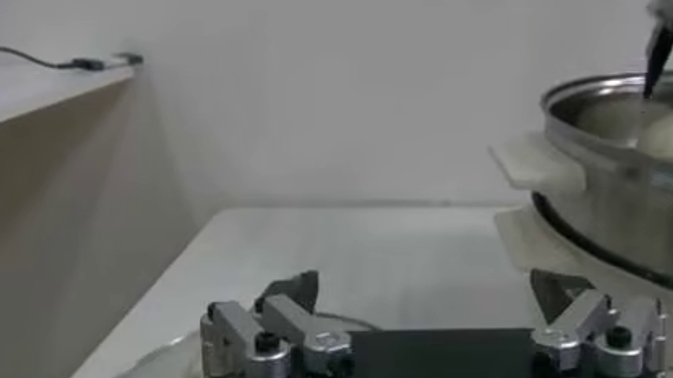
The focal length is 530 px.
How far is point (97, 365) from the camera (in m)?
0.459
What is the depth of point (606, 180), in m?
0.298
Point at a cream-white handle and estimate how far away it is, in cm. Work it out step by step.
Position in the image: (539, 170)
Opposite edges: (497, 163), (578, 163)
Span in pixels = 578 - 497 = 81 px
Real span: about 5.0 cm
Distance = focal length * real span / span in pixels = 530 * 5.0 / 81 = 32.7 cm
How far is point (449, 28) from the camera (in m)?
0.672
